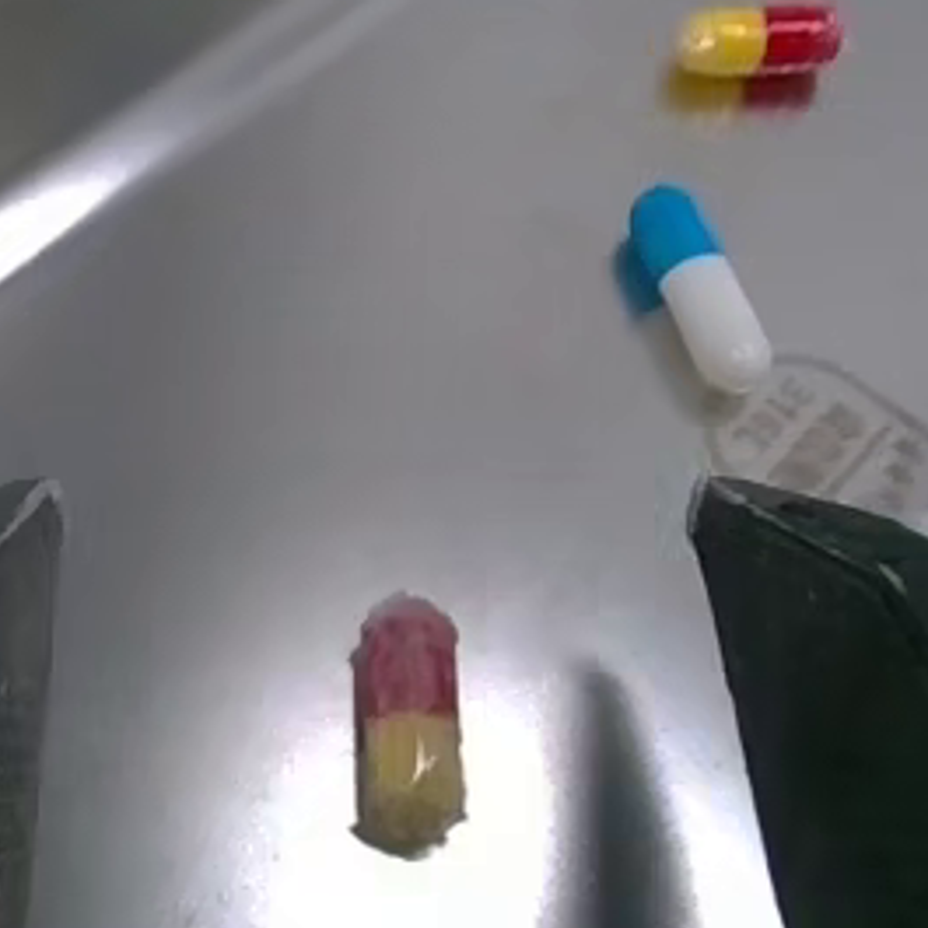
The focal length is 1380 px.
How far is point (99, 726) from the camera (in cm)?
11.4
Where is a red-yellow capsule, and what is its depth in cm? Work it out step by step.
Position in the image: (404, 719)
Edge pixels: (405, 596), (410, 855)
Apparent size = sqrt((410 - 405)^2 + (855 - 596)^2) = 259 px
Real size: about 2.2 cm
Depth = focal length * real size / apparent size = 1380 * 2.2 / 259 = 11.7 cm
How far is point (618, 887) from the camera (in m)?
0.108
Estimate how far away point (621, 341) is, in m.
0.140
